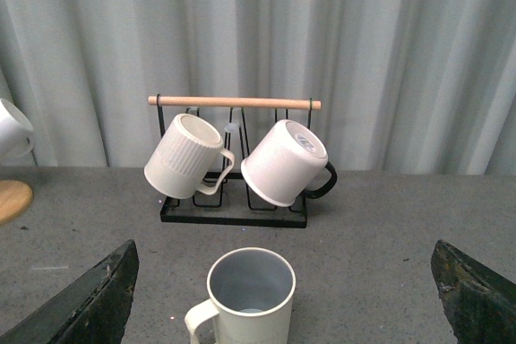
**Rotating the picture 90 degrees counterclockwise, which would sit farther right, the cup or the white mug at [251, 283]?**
the white mug

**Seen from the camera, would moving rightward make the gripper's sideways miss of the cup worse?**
no

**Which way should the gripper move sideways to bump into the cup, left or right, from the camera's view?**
right

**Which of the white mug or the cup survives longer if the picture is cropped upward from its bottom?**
the cup

